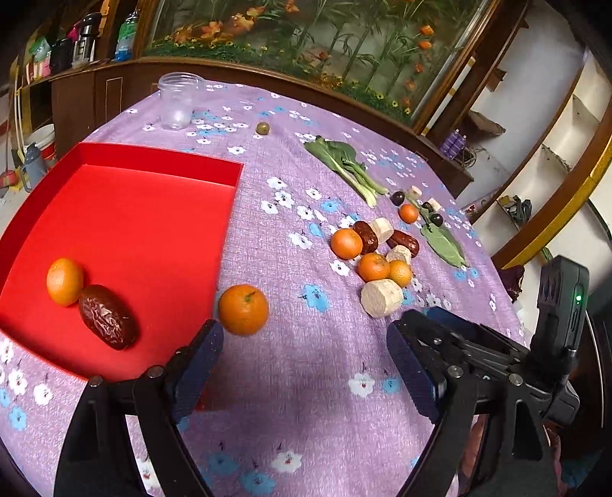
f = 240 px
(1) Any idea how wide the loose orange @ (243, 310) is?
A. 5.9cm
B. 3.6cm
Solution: B
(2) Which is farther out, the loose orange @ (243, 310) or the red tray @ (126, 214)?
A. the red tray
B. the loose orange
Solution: A
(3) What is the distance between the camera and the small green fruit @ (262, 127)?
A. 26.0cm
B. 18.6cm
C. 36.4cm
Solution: C
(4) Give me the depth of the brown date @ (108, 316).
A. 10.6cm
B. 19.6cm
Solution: A
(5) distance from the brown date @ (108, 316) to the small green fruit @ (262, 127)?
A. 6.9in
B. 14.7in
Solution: B
